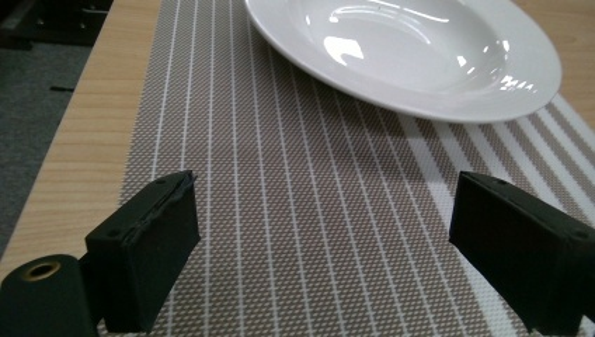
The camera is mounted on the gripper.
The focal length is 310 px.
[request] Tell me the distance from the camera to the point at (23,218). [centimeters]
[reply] 12.1 centimeters
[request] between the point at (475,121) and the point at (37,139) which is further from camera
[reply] the point at (37,139)
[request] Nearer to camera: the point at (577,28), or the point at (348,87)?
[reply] the point at (348,87)
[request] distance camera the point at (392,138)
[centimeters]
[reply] 18.0 centimeters
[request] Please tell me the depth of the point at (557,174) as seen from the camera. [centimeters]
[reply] 18.5 centimeters
